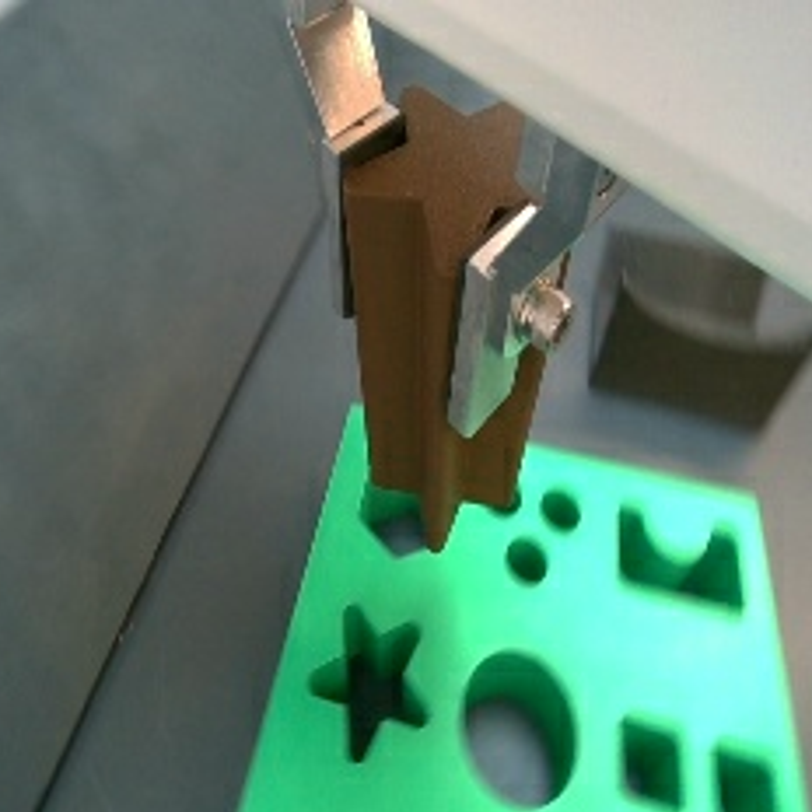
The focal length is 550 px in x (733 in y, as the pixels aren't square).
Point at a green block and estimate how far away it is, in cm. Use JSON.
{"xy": [621, 621], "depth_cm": 26.5}
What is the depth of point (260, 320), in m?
0.423
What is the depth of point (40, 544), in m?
0.288
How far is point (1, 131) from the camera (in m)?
0.305
